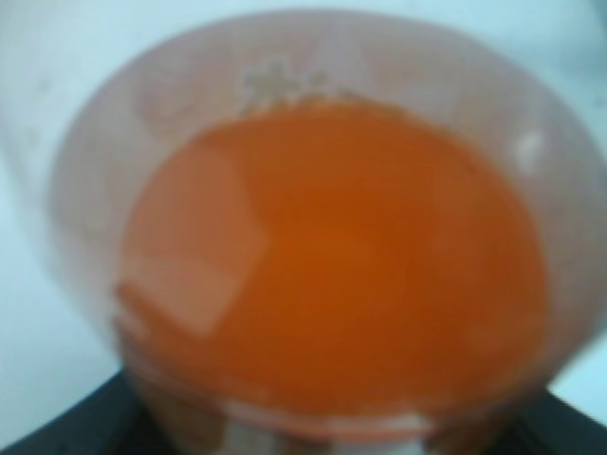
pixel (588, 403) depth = 19.0 cm.
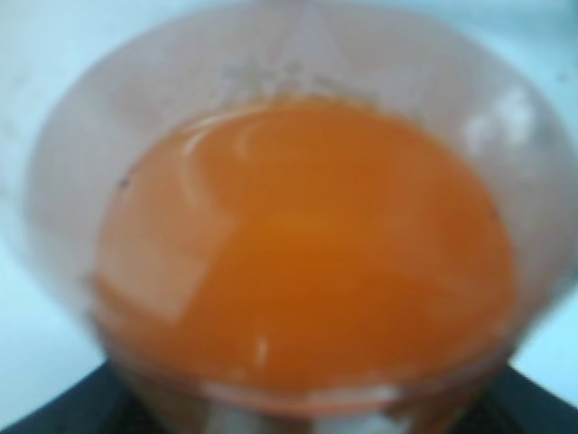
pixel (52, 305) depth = 21.5 cm.
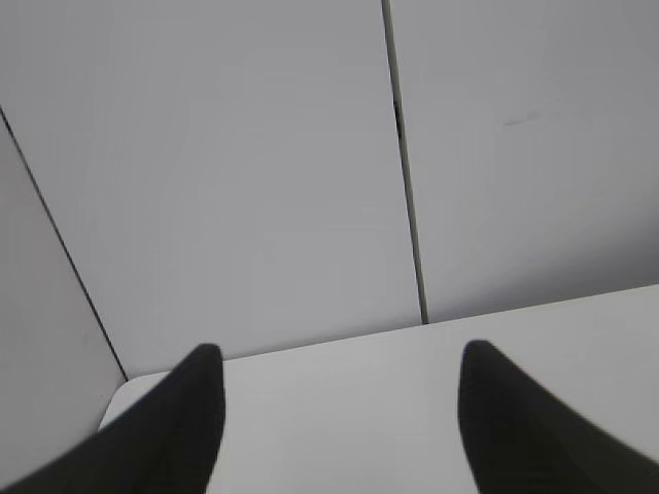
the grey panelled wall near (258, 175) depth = 53.7 cm.
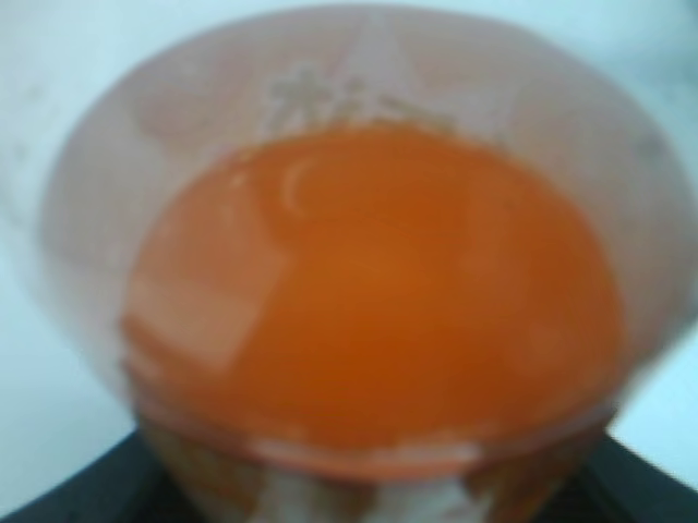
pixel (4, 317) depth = 23.1 cm.
